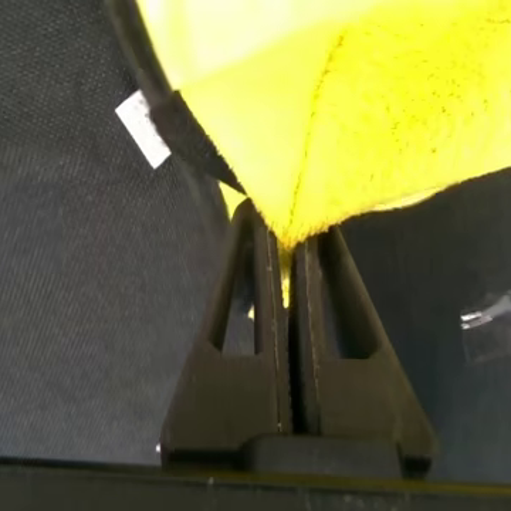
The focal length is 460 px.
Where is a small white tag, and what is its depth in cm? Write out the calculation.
Position in the image: (134, 107)
Endpoints: (126, 99), (165, 159)
Size in pixels = sqrt((165 - 126)^2 + (159 - 99)^2) = 72 px
Physical size ≈ 2.4 cm
Distance from the camera = focal length * physical size / size in pixels = 460 * 2.4 / 72 = 15.3 cm
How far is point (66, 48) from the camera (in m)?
0.151
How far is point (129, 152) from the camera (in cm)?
16.6
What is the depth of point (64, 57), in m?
0.152
